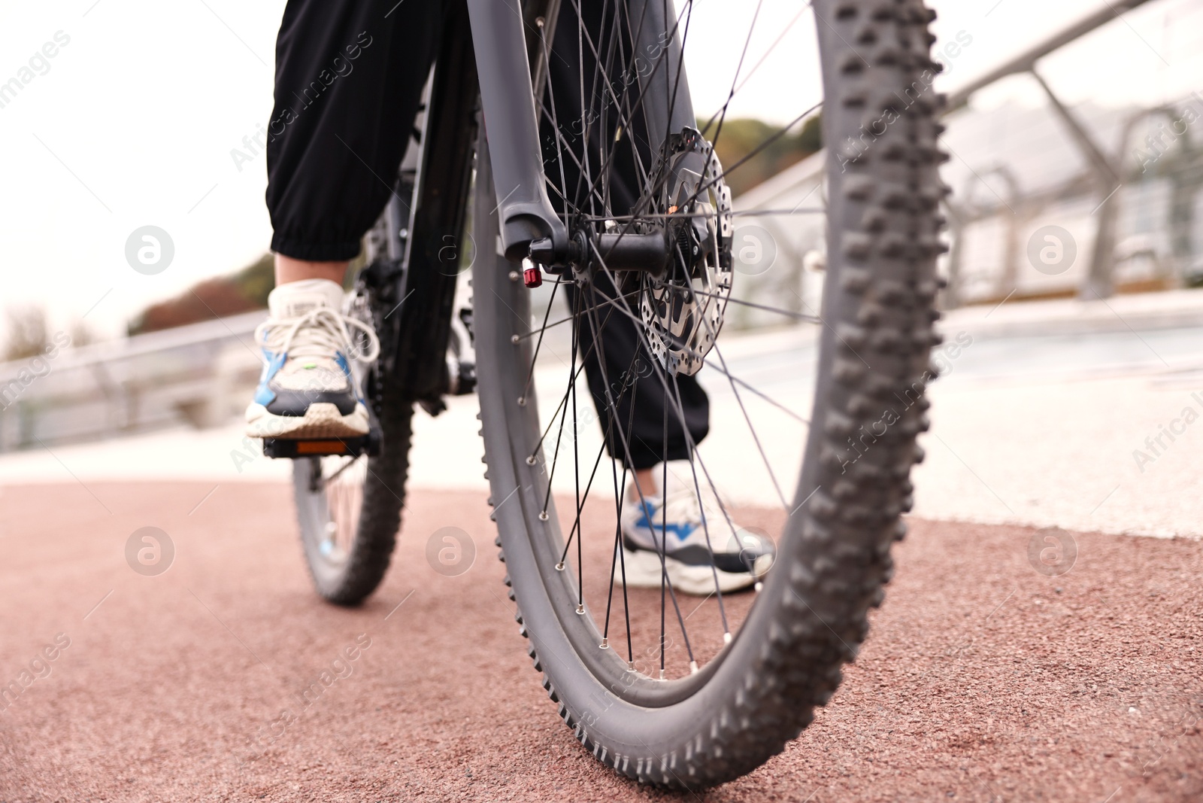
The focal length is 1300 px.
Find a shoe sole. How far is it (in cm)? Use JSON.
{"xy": [685, 573], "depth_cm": 124.9}
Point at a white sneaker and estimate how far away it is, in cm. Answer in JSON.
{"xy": [310, 365], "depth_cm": 112.2}
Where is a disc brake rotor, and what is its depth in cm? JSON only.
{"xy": [692, 257], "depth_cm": 90.8}
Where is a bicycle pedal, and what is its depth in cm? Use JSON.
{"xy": [320, 447], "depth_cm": 113.6}
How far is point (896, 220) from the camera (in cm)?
67.7
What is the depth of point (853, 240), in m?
0.679
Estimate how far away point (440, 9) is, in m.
1.129
